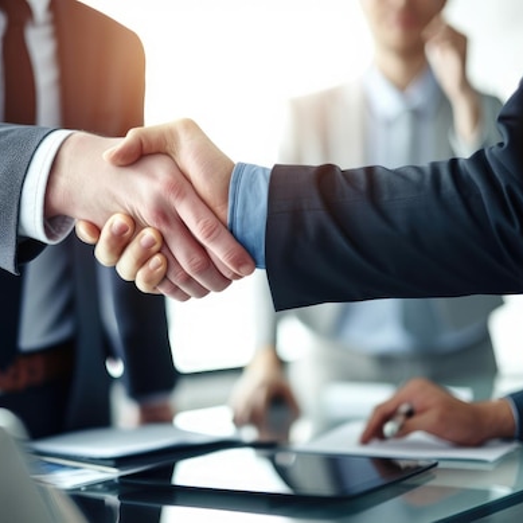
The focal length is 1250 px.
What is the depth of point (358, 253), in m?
1.112
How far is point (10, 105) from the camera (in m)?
1.461
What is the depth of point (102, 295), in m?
1.531
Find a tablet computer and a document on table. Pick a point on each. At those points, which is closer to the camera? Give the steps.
Tablet computer: at (280, 473), depth ≈ 98.4 cm
Document on table: at (404, 445), depth ≈ 112.7 cm
Compare the depths: 98.4 < 112.7
Answer: tablet computer
